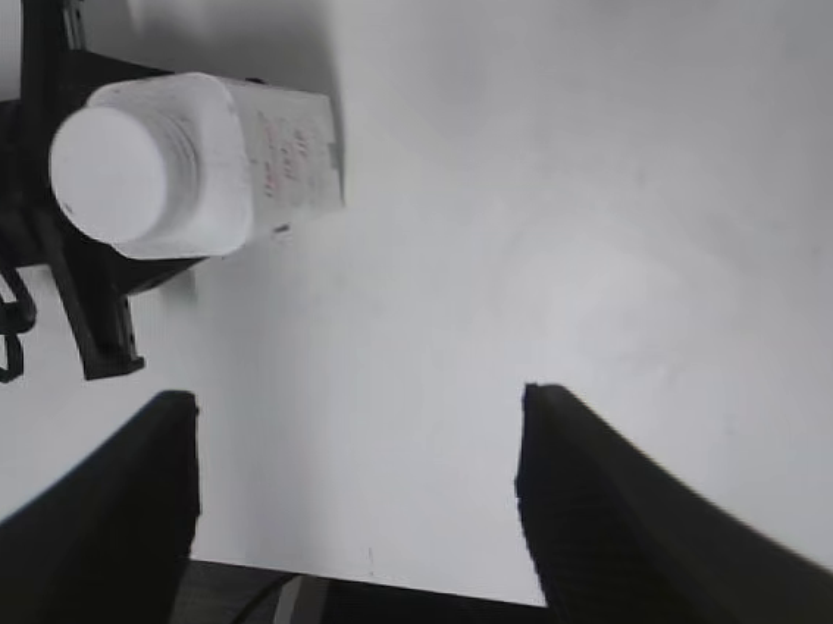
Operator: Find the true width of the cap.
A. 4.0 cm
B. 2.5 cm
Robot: A
